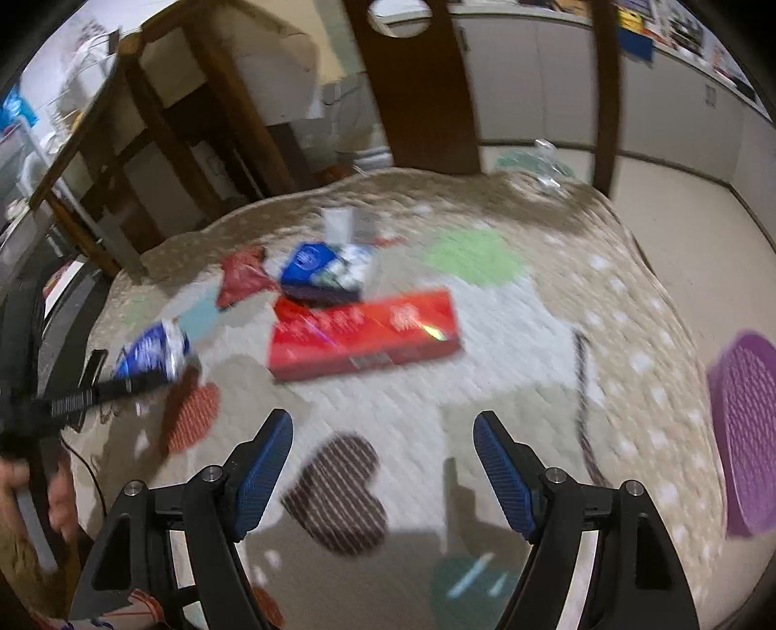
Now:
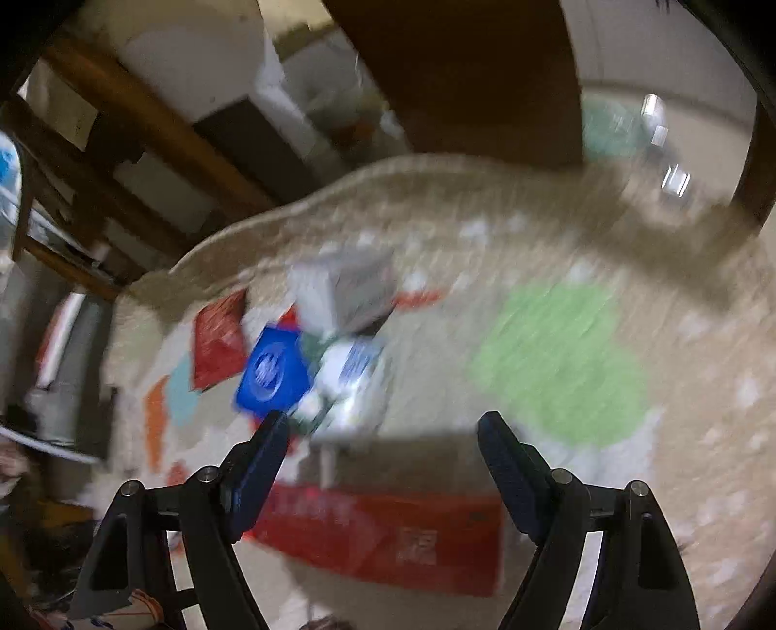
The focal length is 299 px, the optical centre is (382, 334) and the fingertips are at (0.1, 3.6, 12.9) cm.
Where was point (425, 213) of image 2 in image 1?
[393, 201]
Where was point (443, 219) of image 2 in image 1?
[404, 203]
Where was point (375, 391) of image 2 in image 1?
[371, 268]
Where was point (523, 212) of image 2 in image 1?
[450, 199]
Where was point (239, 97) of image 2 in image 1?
[292, 120]
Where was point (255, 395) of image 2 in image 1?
[297, 267]
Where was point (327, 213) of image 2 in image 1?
[336, 197]
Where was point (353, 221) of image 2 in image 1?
[353, 202]
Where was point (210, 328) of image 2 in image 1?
[241, 262]
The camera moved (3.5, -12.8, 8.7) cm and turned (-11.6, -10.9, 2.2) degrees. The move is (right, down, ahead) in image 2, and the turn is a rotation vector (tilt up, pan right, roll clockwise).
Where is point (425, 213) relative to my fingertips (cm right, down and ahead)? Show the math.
In image 1: (393, 201)
Lens distortion: too large to triangulate
Estimated depth ≈ 16.4 cm
Right of the camera ≈ 2.5 cm
Down from the camera ≈ -7.1 cm
From the fingertips = (right, down, depth) − fingertips = (2.5, -7.1, 16.4) − (0.1, 3.6, 12.9) = (2.4, -10.7, 3.5) cm
Is that point where the fingertips would close? no
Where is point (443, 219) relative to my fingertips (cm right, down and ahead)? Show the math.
In image 1: (404, 203)
Lens distortion: too large to triangulate
Estimated depth ≈ 16.2 cm
Right of the camera ≈ 3.5 cm
Down from the camera ≈ -6.7 cm
From the fingertips = (right, down, depth) − fingertips = (3.5, -6.7, 16.2) − (0.1, 3.6, 12.9) = (3.4, -10.3, 3.3) cm
Is that point where the fingertips would close? no
